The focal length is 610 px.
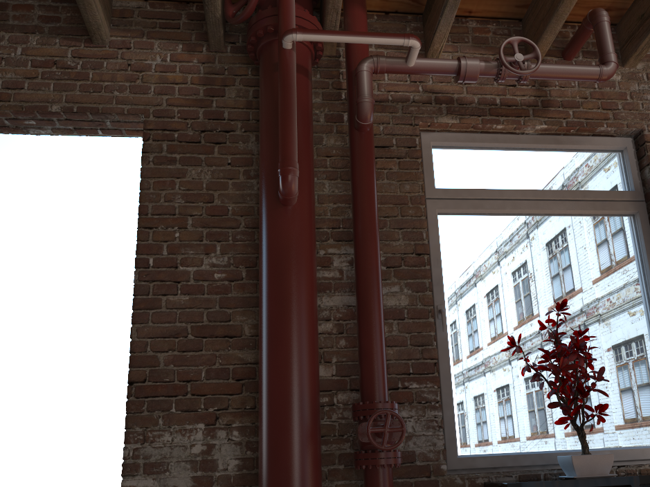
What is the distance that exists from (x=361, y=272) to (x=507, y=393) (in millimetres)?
965

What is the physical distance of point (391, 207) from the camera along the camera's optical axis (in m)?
3.11

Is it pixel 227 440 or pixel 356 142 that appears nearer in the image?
pixel 227 440

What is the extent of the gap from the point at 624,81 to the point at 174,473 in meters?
3.18

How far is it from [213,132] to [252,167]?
27 cm

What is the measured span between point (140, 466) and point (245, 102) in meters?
1.84

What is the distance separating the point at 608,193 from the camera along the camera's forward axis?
332 centimetres

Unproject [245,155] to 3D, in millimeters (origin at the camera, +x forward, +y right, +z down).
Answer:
(3152, -401, -438)

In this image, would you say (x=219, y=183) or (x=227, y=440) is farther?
(x=219, y=183)

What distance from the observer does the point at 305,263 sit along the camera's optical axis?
2663 mm

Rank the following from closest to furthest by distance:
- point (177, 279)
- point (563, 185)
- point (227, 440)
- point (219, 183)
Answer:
point (227, 440), point (177, 279), point (219, 183), point (563, 185)

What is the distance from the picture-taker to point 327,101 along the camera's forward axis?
3.30m

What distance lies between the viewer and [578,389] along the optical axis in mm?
2565

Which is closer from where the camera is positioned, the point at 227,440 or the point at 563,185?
the point at 227,440

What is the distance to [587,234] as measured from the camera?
128 inches

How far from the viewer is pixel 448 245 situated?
3160mm

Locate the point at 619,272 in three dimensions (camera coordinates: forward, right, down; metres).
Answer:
(3.18, 1.58, 0.15)

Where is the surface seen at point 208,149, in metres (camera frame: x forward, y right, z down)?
(3.14, -0.58, -0.47)

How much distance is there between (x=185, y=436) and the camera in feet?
8.69

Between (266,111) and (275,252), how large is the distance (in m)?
0.71

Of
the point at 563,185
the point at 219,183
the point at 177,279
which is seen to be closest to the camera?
the point at 177,279

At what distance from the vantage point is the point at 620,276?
317 cm

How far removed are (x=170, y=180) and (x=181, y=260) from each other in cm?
42
